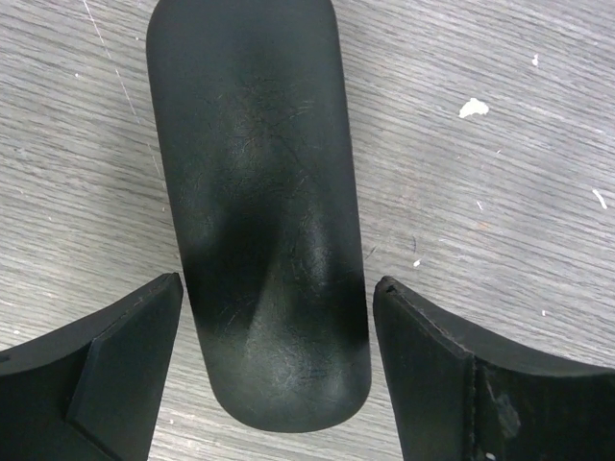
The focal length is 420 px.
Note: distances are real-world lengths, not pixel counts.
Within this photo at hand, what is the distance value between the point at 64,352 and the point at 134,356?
0.03 meters

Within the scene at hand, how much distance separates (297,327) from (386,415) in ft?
0.28

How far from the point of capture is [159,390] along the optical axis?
123 mm

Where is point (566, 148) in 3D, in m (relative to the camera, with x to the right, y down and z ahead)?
(0.100, -0.032, 0.166)

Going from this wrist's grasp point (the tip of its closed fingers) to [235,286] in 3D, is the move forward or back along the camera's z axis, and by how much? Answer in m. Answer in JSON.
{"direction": "back", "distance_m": 0.019}

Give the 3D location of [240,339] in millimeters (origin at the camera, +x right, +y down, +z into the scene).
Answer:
(-22, 35, 132)

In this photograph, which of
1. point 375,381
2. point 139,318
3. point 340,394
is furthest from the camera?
point 375,381

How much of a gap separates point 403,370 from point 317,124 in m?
0.07

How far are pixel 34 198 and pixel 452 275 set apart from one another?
16.9 centimetres

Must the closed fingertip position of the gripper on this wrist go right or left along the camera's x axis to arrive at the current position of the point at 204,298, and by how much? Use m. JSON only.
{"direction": "left", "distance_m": 0.022}

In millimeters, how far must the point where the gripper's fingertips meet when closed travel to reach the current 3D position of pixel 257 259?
24

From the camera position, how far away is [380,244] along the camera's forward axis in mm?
169

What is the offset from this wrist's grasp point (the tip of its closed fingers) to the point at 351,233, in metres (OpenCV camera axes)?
(0.026, -0.019, -0.014)

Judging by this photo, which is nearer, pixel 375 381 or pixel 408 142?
pixel 408 142

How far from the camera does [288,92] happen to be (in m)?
0.12

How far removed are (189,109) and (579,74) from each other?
14.3 centimetres

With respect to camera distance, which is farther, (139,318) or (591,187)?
(591,187)

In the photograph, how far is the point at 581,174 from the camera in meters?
0.17

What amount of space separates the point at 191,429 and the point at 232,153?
131mm

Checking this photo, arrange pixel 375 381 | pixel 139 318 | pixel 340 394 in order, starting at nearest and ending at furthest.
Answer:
pixel 139 318 < pixel 340 394 < pixel 375 381

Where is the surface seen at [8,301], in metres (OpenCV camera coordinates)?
(-0.123, 0.029, 0.162)

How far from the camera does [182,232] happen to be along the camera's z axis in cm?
13.3

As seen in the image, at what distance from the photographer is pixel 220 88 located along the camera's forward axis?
119 millimetres

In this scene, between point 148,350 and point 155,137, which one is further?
point 155,137

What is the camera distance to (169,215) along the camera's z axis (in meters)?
0.16

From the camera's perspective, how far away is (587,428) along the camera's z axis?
0.05 metres

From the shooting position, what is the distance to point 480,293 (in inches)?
6.98
